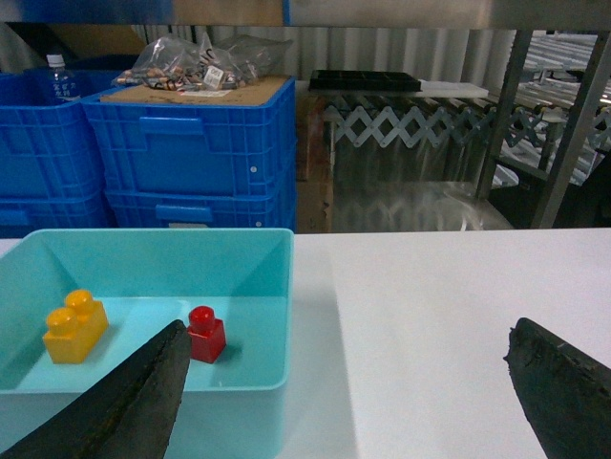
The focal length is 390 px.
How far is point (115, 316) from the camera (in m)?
0.466
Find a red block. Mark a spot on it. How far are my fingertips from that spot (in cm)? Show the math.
Where the fingertips would meet: at (345, 326), depth ≈ 10.1 cm
Red block: at (205, 333), depth ≈ 39.3 cm
Ahead = object depth - fingertip depth = 39.3 - 10.1 = 29.2 cm
Right of the fingertips ≈ -11.6 cm
Down from the fingertips ≈ 7.4 cm
Distance = √(ahead² + right² + down²) = √(29.2² + (-11.6)² + 7.4²) = 32.3 cm
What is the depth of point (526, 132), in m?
1.575
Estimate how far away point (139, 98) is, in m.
0.693
